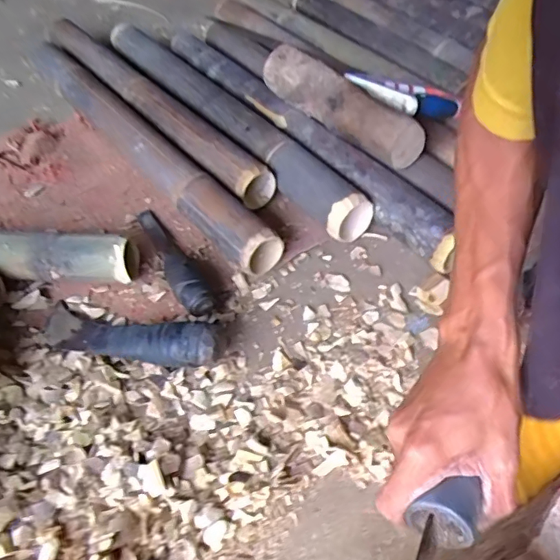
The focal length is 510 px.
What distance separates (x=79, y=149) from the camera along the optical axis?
2.559 feet

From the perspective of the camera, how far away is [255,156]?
2.139ft

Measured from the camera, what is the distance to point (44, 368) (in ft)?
1.667

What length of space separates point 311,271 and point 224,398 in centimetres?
18.6

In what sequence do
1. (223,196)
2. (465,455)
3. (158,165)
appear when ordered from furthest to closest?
(158,165)
(223,196)
(465,455)

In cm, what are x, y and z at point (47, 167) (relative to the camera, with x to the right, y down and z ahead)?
(-34.3, -16.6, 74.9)

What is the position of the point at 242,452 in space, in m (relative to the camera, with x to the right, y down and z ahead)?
(-0.033, 0.152, 0.445)

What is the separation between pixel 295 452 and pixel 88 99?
658mm

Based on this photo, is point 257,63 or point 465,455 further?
point 257,63

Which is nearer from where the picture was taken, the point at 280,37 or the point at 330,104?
the point at 330,104

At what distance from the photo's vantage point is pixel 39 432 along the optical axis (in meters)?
0.470

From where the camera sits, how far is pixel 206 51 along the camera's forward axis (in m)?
0.864

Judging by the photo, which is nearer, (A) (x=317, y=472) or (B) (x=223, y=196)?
(A) (x=317, y=472)

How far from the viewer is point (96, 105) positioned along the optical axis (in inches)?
31.55

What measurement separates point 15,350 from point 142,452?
0.628 ft

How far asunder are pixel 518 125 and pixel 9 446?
0.476m

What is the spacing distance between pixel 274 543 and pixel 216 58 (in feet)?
2.405

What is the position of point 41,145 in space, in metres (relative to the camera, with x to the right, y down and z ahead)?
(-0.371, -0.210, 0.790)

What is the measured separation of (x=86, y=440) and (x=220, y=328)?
170mm

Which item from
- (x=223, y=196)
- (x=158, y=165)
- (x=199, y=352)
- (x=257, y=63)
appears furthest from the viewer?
(x=257, y=63)

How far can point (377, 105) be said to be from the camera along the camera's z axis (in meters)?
0.601

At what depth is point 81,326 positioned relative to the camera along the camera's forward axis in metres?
0.536

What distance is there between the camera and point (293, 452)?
0.453 meters
